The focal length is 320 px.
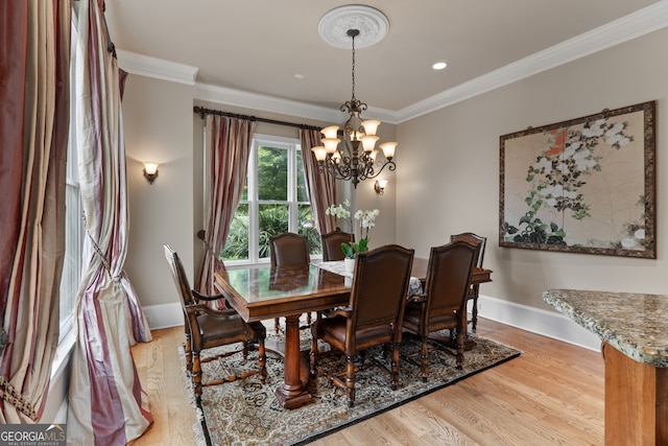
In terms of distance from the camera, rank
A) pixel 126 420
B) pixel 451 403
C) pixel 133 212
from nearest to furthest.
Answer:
pixel 126 420 < pixel 451 403 < pixel 133 212

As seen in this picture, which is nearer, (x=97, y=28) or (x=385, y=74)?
(x=97, y=28)

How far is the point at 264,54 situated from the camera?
11.4ft

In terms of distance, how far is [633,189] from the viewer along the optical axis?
2891mm

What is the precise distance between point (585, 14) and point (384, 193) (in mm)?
3333

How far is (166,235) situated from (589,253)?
4588mm

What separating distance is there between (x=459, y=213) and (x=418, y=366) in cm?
255

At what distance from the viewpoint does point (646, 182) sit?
2.81 meters

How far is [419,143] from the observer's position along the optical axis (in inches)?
204

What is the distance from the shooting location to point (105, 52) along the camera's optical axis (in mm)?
2357

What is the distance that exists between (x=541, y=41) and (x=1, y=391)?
4.49m

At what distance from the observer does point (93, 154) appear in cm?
214

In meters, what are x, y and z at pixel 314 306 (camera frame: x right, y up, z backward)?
(-0.13, -0.58, -2.20)

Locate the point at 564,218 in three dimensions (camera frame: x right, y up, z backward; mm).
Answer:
(2440, 44, -3355)

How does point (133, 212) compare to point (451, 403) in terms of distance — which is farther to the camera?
point (133, 212)

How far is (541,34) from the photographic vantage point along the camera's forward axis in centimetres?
311

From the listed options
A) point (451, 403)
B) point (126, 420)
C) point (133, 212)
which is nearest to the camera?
point (126, 420)

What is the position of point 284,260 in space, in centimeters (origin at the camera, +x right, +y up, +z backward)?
(-57, -43, -363)

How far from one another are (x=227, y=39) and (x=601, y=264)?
4.33 m

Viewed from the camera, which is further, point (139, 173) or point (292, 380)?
point (139, 173)

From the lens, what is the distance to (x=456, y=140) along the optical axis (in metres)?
4.56

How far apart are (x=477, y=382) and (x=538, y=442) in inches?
26.6

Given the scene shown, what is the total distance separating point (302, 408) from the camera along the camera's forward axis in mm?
2191
